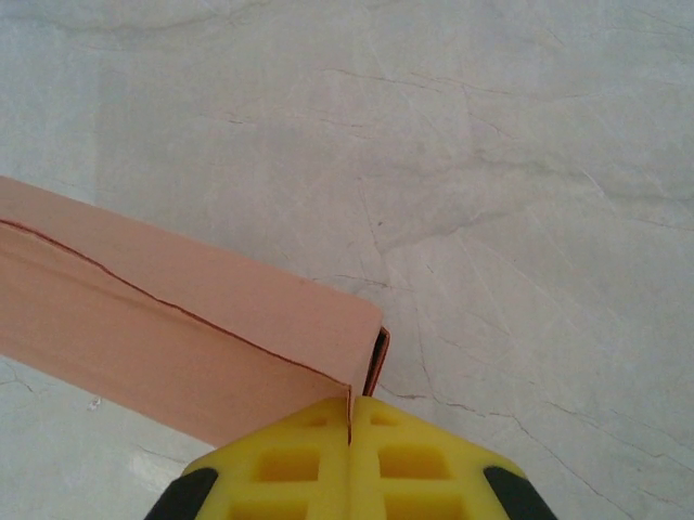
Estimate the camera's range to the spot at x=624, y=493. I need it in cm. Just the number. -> 17.8
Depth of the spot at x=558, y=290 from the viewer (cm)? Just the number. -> 19.9
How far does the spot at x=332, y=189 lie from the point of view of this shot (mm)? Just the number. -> 225
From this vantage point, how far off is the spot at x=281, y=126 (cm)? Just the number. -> 23.7
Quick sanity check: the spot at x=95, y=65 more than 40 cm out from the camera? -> no
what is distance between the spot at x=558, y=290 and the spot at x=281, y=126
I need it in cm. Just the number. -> 16.7
